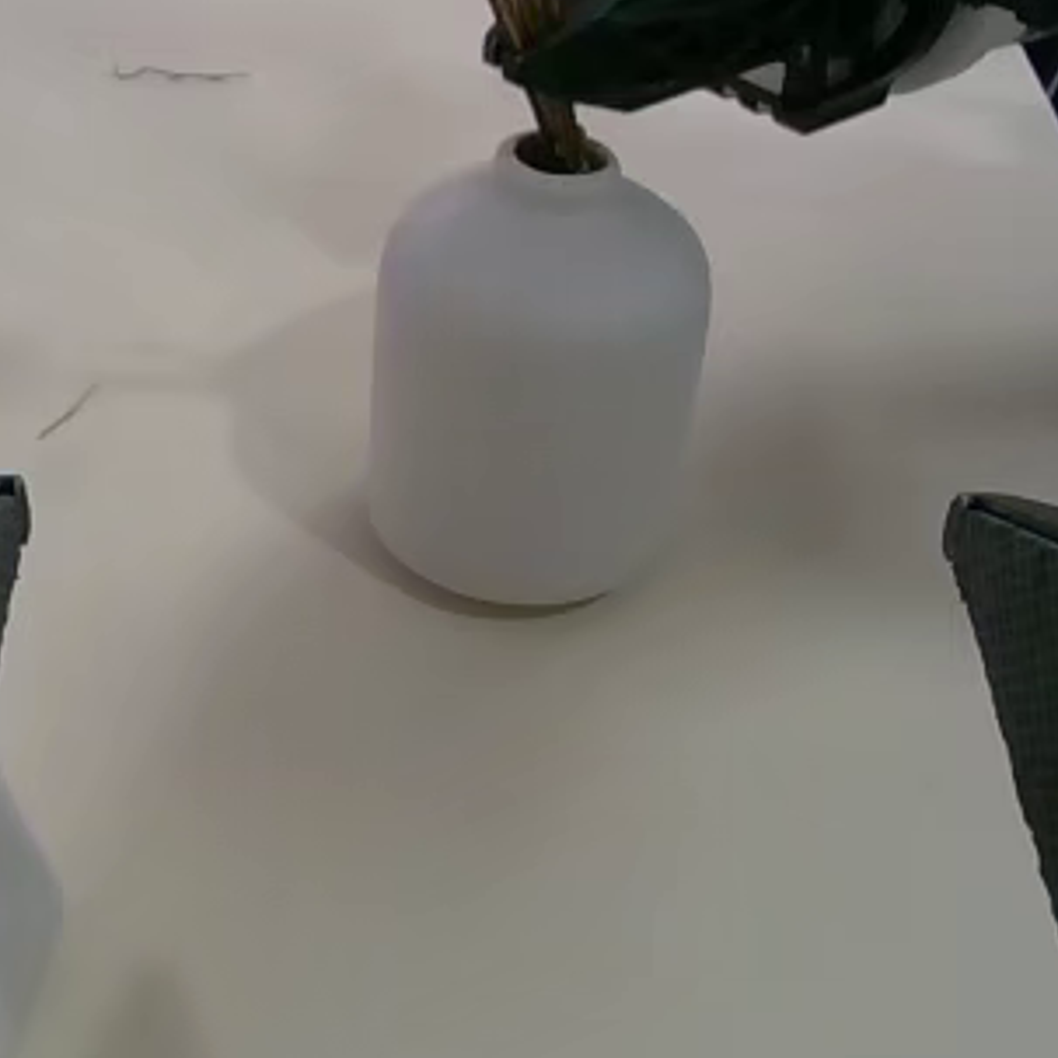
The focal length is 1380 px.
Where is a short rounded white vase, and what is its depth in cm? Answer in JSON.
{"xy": [542, 298], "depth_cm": 26.8}
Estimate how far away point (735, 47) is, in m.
0.271
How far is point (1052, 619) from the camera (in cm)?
8.9
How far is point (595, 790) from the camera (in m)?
0.269
